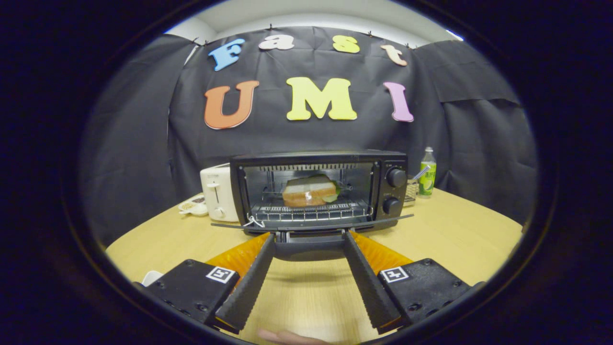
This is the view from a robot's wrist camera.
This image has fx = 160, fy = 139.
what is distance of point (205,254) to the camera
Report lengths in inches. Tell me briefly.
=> The distance between the lens and point (205,254) is 8.7 in.
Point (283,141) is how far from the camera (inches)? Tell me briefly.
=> The z-distance from the camera to point (283,141) is 28.3 in.
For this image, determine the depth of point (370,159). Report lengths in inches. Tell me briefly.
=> The z-distance from the camera to point (370,159) is 9.4 in.
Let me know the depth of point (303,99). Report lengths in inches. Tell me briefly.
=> Point (303,99) sits 27.7 in from the camera.
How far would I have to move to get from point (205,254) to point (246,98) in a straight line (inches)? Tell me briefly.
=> As the crow flies, point (205,254) to point (246,98) is 31.9 in.
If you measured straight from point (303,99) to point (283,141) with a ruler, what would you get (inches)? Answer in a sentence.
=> A straight line from point (303,99) to point (283,141) would be 10.8 in long.
